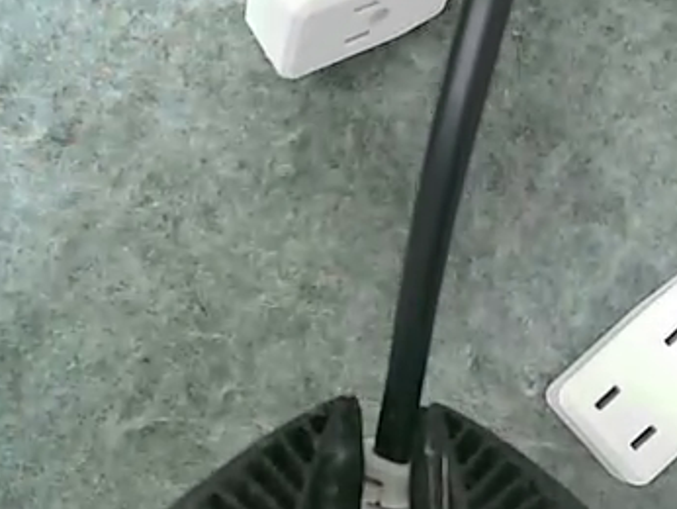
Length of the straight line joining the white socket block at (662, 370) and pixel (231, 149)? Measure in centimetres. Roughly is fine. ~12 centimetres
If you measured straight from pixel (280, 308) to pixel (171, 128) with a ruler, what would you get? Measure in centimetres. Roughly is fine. ~5 centimetres
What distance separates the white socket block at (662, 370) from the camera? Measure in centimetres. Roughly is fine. ~19 centimetres
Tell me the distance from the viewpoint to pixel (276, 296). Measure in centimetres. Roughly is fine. ~22 centimetres
